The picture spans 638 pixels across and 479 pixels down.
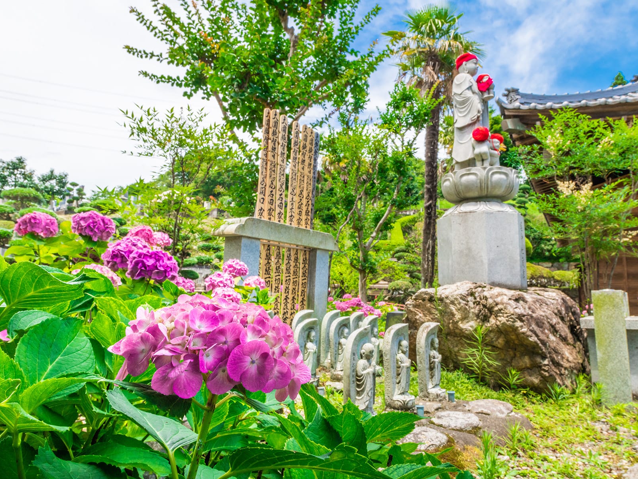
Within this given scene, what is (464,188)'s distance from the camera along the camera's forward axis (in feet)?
16.6

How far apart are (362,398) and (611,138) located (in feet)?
20.6

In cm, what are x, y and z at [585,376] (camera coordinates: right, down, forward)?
(297, 153, 421)

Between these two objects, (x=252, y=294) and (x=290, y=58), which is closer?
(x=252, y=294)

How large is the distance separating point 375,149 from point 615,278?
542 cm

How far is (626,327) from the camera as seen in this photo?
12.6ft

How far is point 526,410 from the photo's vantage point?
3.52 m

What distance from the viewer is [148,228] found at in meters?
2.14

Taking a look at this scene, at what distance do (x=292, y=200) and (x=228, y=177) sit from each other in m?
2.62

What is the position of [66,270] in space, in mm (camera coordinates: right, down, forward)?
(-1251, 155, 1899)

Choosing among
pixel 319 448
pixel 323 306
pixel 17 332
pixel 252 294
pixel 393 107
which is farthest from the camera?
pixel 393 107

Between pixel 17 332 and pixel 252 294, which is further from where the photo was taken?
pixel 252 294

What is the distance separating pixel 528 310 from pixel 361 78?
5.21 meters

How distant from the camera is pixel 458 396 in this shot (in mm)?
3764

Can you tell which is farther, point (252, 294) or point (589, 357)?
point (589, 357)

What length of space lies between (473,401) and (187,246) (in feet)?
11.4

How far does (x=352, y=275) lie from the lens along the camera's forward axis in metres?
9.77

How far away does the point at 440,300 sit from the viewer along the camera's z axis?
443 centimetres

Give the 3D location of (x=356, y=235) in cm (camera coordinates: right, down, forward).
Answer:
(83, -9, 847)

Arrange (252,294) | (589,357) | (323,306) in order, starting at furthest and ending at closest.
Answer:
(323,306), (589,357), (252,294)

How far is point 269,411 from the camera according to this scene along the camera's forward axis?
0.57 metres

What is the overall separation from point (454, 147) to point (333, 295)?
19.7 feet

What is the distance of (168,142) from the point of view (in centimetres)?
434
